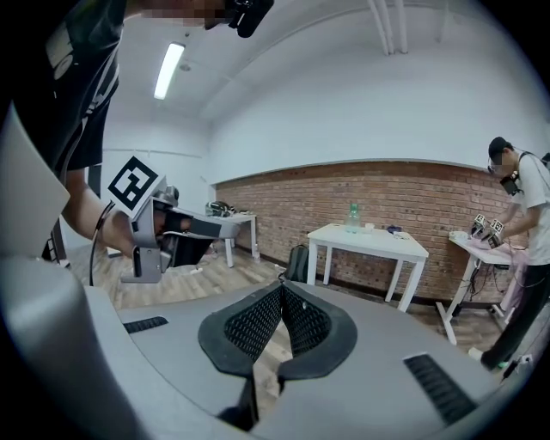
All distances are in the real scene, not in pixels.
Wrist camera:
<question>How far is the point at (236, 190) located from the point at (381, 288)?</question>
<answer>8.8 feet</answer>
<question>What's the distance between the point at (287, 201) and the point at (237, 109)?</question>
<answer>7.1 feet</answer>
<question>please estimate depth for the point at (237, 109)</question>
<answer>6.7 feet</answer>
<question>which one closer to camera, the point at (302, 110) or the point at (381, 288)?</question>
<answer>the point at (381, 288)</answer>
<question>Distance of the point at (357, 150) from the lens?</question>
<answer>3.3 feet</answer>
<question>Which sits in front relative to the camera, the point at (287, 201) or the point at (389, 187)?</question>
<answer>the point at (389, 187)</answer>
<question>distance between the point at (389, 187) and the point at (357, 150)?</question>
<answer>1.5 feet</answer>
<question>Is distance camera to the point at (236, 190) smaller than 20 feet? Write 1 for yes and 0 for no.</question>
<answer>1</answer>
